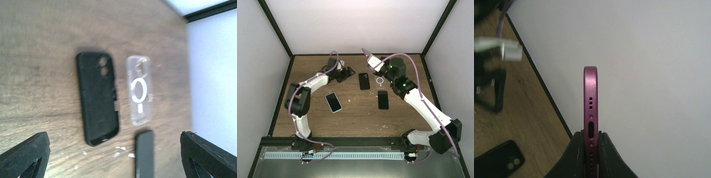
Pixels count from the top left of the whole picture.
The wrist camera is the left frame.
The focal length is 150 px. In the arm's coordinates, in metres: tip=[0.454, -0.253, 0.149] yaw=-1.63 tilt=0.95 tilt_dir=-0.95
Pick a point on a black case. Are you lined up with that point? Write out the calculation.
Black case: pixel (98, 97)
Where the gripper would land, going straight down: (32, 121)
Offset right in the image ≈ 0.102 m
Offset up in the image ≈ 0.030 m
Image right, in the arm's axes = (cos(yaw), sin(yaw)) = (cos(-1.63), sin(-1.63)) = (-0.059, -0.998)
Image up, in the arm's axes = (-sin(yaw), cos(yaw)) = (0.998, -0.059)
Move = offset right * image right + offset up * image up = 0.102 * (-0.059, -0.998) + 0.030 * (0.998, -0.059) = (0.024, -0.104) m
Goal = tip + move = (0.454, -0.253) + (0.024, -0.104) = (0.478, -0.357) m
Distance to move = sqrt(0.024^2 + (-0.104)^2) = 0.107 m
Lined up (within 0.02 m)? 0.107 >= 0.02, so no
